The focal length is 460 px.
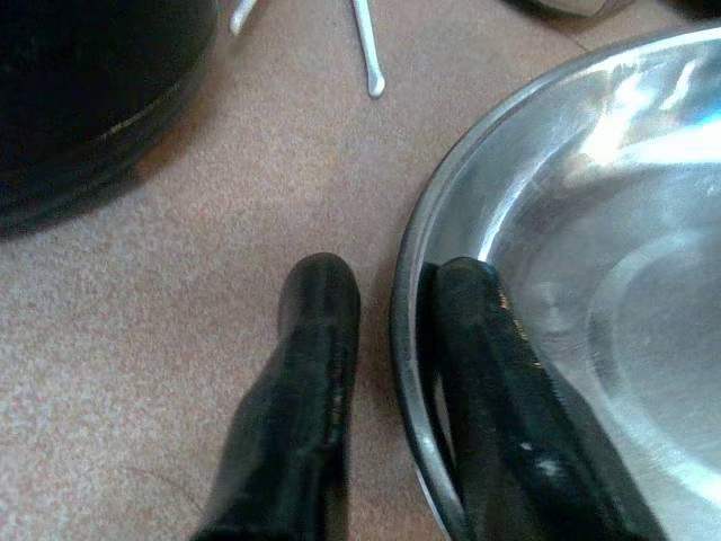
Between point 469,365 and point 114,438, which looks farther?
point 114,438

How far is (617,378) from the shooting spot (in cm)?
10.5

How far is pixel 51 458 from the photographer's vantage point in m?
0.088

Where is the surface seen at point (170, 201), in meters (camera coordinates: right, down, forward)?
(-0.051, -0.019, 0.121)

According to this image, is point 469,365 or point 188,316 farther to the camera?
point 188,316

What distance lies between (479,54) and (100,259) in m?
0.159

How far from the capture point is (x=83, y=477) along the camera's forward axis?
0.288 feet

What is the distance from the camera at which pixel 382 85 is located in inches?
6.40

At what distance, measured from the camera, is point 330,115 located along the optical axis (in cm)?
15.0

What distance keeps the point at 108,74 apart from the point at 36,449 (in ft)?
0.244

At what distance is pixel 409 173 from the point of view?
141 mm

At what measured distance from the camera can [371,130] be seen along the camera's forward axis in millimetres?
150

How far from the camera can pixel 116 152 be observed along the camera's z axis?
98mm

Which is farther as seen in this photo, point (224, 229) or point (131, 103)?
point (224, 229)

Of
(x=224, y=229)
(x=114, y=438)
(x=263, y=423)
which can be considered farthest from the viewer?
(x=224, y=229)

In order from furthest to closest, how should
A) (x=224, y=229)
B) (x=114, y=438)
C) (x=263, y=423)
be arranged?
(x=224, y=229) → (x=114, y=438) → (x=263, y=423)

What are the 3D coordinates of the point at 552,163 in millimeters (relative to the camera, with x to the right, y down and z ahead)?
(56, -32, 135)

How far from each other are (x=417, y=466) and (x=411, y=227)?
2.43 inches

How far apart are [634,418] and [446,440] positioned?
0.049m

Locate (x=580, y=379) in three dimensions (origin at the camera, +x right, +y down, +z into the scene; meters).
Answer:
(0.049, 0.025, 0.103)

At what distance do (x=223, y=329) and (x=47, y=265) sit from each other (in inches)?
1.71

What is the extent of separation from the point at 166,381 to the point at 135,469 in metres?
0.018

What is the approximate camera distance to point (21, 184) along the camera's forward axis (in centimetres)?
8.8
